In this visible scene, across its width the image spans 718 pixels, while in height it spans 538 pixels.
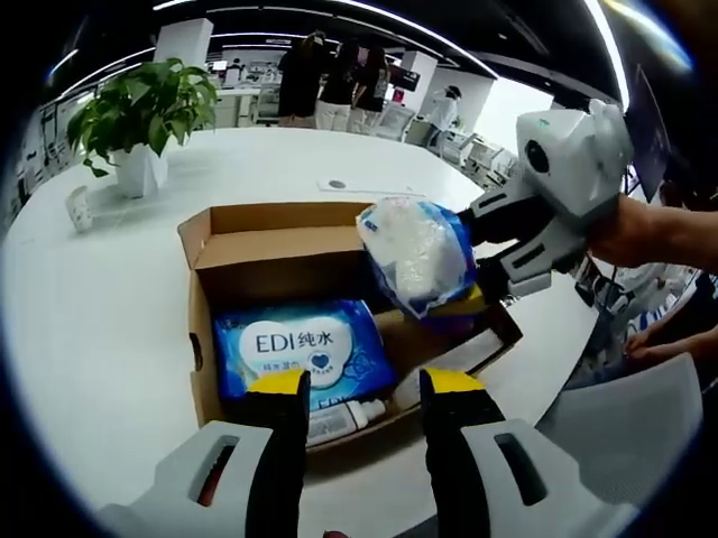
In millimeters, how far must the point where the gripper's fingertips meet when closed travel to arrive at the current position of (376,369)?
102

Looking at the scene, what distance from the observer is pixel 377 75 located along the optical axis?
207.2cm

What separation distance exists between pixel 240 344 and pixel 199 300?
0.198ft

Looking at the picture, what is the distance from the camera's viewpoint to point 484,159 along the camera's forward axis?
3837 mm

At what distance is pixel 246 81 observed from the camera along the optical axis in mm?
3530

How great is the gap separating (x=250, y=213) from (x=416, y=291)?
0.270 meters

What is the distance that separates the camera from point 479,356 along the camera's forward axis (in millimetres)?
204

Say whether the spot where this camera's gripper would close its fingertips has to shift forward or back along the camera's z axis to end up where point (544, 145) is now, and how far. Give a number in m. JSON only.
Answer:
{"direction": "back", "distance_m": 0.031}

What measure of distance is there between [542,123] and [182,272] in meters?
0.397

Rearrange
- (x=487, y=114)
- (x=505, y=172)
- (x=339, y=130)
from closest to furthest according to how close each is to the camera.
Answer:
1. (x=339, y=130)
2. (x=505, y=172)
3. (x=487, y=114)

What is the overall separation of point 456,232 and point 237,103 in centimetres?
337.0

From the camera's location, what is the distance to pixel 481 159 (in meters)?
3.857

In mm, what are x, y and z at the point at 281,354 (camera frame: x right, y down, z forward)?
(-79, 80, 197)

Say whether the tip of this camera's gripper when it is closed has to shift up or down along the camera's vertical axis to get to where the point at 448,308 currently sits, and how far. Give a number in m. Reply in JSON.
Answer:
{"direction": "up", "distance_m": 0.023}

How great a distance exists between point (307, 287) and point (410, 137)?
12.122 feet

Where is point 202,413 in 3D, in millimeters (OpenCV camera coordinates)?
(-96, 85, 94)

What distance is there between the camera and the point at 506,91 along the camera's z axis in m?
3.662

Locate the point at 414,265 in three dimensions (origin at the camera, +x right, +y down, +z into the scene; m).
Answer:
(0.029, -0.001, 0.141)

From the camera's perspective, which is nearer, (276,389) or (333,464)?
(276,389)

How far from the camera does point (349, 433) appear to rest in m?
0.159

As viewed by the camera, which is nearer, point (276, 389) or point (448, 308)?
point (276, 389)

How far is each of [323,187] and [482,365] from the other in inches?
18.29

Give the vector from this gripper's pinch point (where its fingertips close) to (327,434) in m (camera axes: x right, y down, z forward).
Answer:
(-0.029, 0.082, 0.027)

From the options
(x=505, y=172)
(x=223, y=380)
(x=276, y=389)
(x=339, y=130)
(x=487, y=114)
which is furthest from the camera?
(x=487, y=114)

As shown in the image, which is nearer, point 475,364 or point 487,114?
point 475,364

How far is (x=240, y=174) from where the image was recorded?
47.0 centimetres

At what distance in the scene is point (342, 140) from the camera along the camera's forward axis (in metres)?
0.856
